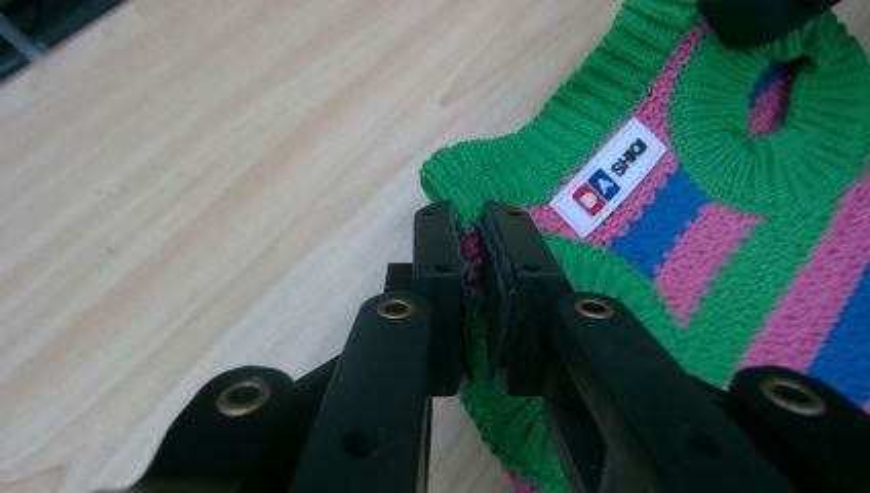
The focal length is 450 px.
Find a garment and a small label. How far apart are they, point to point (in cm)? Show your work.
Garment: pixel (729, 249), depth ~ 12.8 cm
Small label: pixel (596, 190), depth ~ 14.1 cm
Difference in the image plane ~ 3.9 cm
Depth difference = 14.1 - 12.8 = 1.3 cm
Total distance = sqrt(difference in the image plane**2 + depth difference**2) = sqrt(3.9**2 + 1.3**2) = 4.1 cm
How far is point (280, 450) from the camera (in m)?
0.055
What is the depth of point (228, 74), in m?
0.200
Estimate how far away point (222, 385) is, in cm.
6.1
